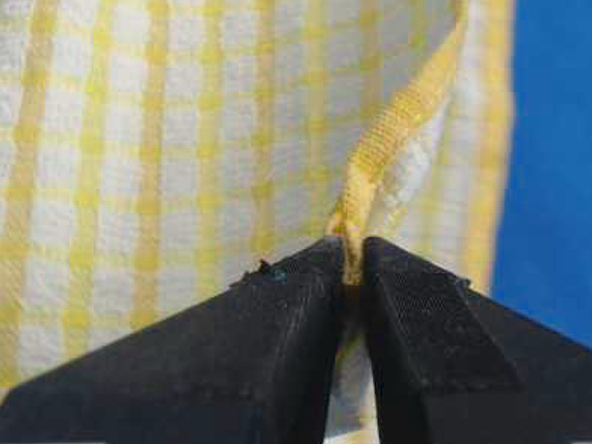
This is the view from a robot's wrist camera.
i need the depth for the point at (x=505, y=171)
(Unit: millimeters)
252 millimeters.
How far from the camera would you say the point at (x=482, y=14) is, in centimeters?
26.2 centimeters.
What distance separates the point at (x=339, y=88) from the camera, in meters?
0.230 meters.
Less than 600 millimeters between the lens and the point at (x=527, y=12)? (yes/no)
Yes.
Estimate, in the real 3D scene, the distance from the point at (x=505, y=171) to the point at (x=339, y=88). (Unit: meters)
0.053 meters.
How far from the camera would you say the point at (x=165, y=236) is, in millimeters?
221 millimeters.
